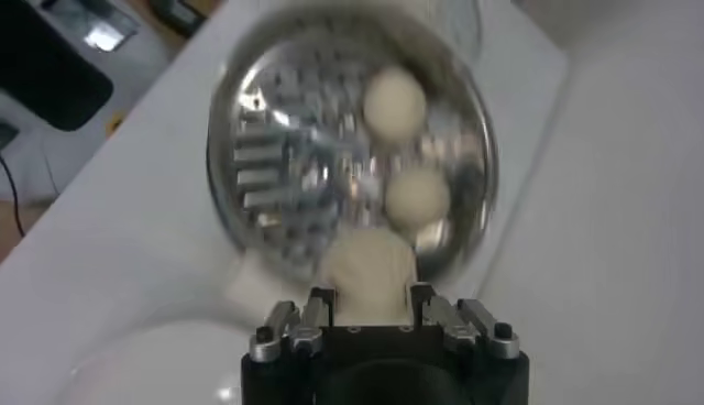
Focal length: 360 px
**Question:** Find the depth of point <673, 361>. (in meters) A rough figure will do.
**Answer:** About 0.37 m.

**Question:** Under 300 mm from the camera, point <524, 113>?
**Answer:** no

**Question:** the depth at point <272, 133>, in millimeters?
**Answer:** About 377 mm.

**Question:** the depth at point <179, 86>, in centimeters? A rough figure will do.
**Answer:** 49 cm or so.

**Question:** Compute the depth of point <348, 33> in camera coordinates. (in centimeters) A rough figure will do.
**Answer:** Depth: 40 cm.

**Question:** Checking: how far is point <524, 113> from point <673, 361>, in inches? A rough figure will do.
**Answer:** That's roughly 19 in.

